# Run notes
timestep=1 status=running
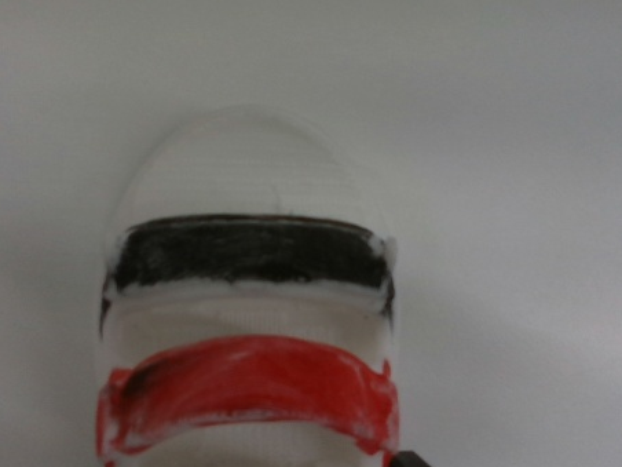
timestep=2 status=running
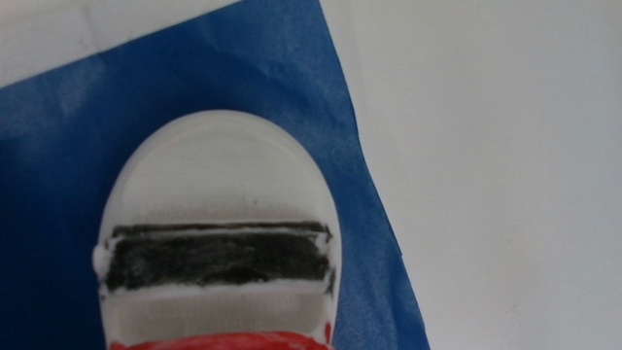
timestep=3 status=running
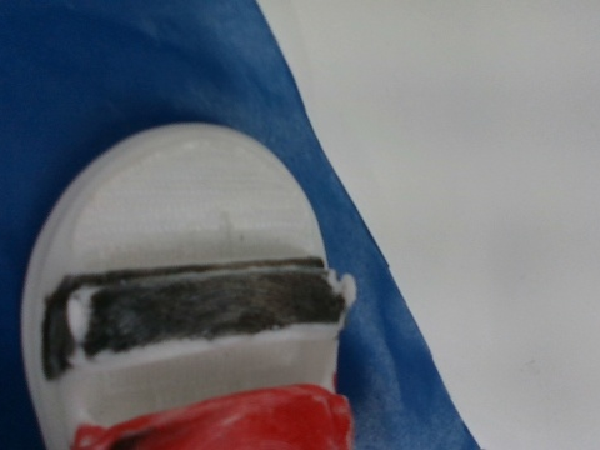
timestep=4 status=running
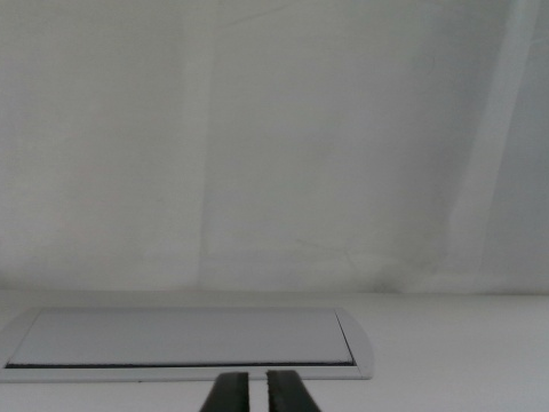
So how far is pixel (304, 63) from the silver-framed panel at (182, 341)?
~0.284 metres
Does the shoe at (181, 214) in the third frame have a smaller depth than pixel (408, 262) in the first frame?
Yes
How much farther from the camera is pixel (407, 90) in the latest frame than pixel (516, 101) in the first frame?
0.372 metres
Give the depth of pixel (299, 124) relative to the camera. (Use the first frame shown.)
~0.143 metres
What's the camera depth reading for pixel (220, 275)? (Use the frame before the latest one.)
~0.104 metres
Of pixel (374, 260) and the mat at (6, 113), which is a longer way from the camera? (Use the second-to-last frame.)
Pixel (374, 260)
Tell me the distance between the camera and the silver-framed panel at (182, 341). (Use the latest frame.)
~0.474 metres
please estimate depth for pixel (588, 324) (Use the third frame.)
~0.161 metres
